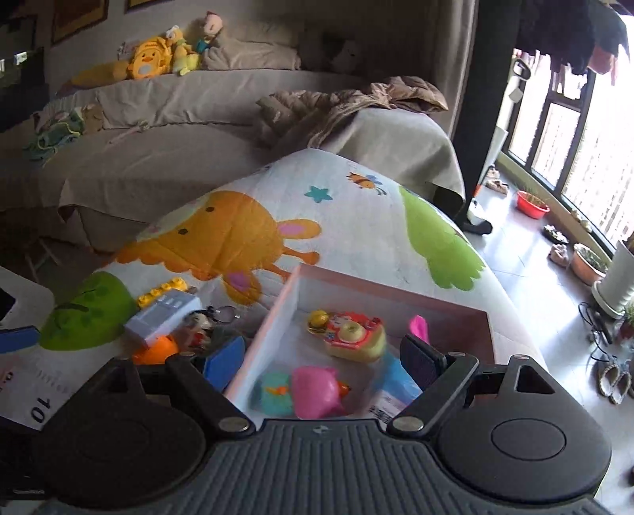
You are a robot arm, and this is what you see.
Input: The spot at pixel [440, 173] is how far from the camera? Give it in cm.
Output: 65.9 cm.
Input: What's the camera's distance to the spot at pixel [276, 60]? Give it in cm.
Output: 108.2 cm.
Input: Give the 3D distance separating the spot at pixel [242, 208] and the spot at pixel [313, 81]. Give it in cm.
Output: 100.3 cm.
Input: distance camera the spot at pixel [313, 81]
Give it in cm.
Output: 112.7 cm.
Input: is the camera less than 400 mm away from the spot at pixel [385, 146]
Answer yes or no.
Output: No.
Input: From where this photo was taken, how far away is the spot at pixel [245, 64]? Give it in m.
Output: 1.087 m.
